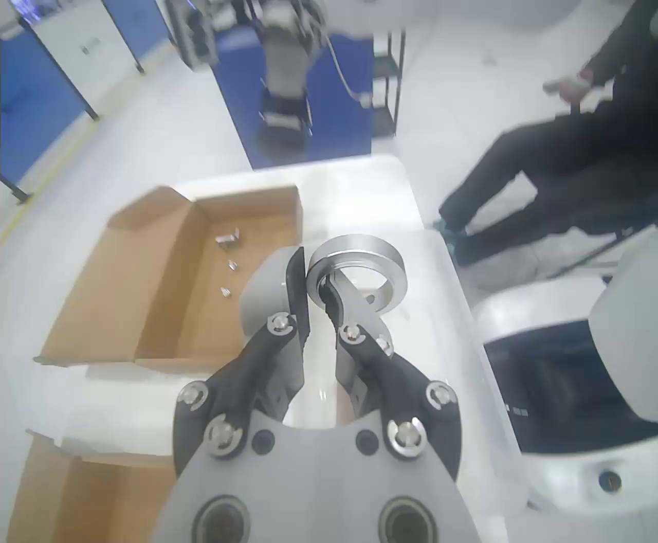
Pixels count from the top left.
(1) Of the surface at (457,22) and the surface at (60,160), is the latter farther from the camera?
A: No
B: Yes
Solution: A
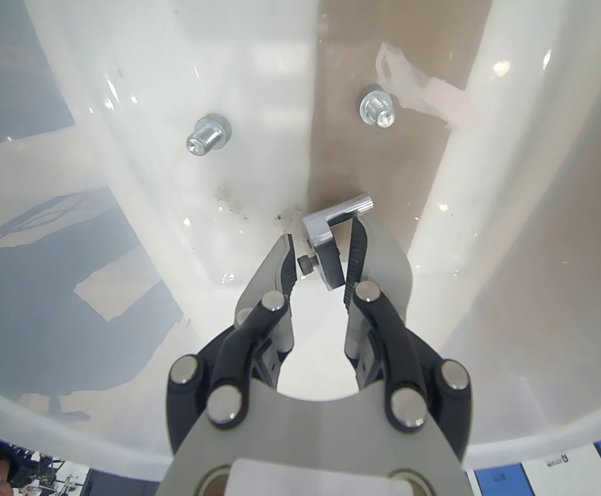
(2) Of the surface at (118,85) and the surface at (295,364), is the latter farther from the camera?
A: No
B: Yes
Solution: B
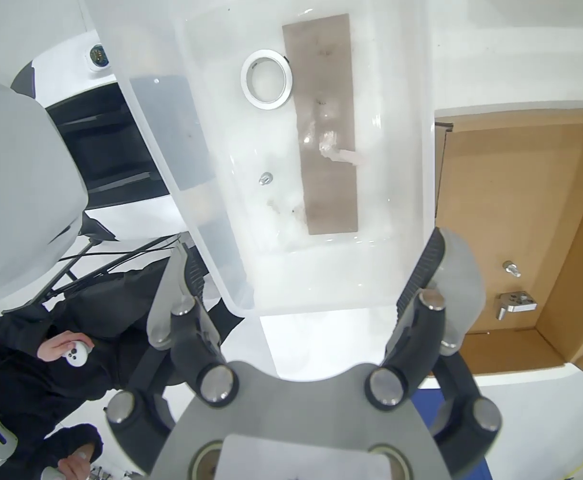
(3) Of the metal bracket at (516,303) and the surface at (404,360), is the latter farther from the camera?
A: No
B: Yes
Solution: A
